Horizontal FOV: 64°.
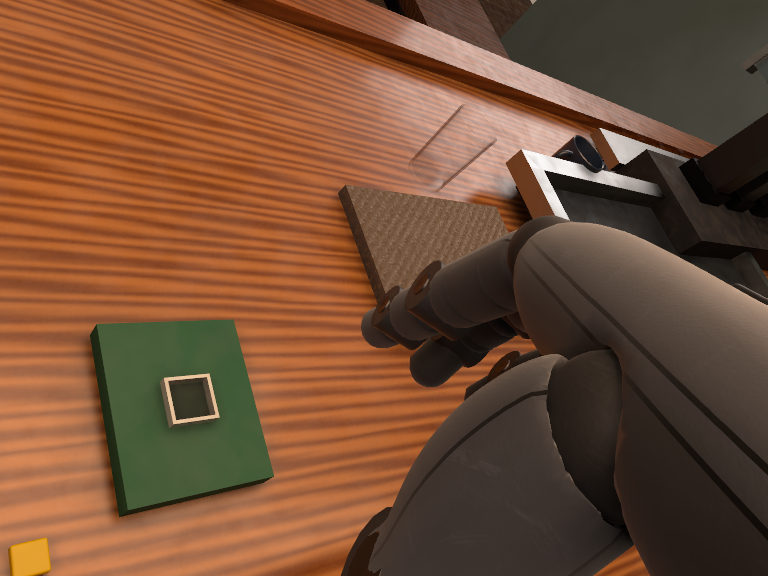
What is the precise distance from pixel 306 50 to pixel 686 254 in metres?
0.998

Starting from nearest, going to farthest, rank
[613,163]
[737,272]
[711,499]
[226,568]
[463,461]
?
[711,499] → [463,461] → [226,568] → [613,163] → [737,272]

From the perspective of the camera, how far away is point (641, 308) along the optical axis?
8.6 centimetres

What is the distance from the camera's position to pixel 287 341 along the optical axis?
670 millimetres

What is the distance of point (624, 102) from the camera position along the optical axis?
352.6 cm

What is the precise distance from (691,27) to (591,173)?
2623 millimetres

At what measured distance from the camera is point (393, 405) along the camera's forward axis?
0.715 metres

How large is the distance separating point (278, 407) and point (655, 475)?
57.9 cm

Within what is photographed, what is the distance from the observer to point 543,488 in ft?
0.268

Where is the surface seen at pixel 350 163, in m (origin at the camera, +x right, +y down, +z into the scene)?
(-0.049, -0.183, 0.901)

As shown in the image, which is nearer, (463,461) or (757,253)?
(463,461)

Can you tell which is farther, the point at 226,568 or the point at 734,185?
the point at 734,185

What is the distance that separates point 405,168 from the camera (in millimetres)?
982

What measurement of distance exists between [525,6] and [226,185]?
16.528 ft

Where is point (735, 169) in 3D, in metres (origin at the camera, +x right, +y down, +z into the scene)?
(0.841, -0.284, 1.465)

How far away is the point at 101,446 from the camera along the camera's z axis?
1.649 feet

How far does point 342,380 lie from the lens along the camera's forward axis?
0.688m

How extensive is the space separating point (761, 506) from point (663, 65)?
12.579 feet

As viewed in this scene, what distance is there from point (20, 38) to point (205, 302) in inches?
13.85

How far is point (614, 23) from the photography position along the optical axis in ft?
11.723

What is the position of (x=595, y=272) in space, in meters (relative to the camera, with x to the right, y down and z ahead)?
(0.035, -0.003, 0.100)

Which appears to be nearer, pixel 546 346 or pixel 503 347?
pixel 546 346

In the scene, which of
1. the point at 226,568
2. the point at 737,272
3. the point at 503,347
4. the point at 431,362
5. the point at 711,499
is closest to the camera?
the point at 711,499
